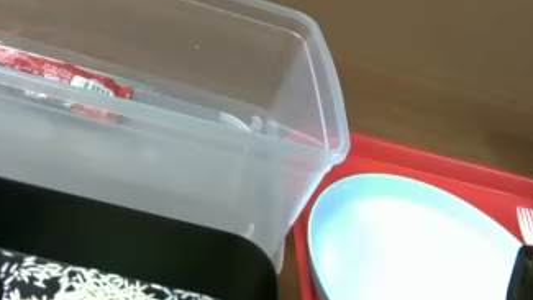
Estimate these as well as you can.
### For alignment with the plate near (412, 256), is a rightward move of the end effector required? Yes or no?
Yes.

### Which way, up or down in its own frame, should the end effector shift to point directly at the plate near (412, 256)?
down

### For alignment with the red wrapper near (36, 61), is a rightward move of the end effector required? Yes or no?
No.

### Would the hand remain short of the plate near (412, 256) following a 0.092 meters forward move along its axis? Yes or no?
Yes.

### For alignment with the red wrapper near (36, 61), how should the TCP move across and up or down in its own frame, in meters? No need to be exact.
0.17 left, 0.09 down

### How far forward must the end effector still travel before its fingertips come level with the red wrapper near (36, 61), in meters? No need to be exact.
0.30

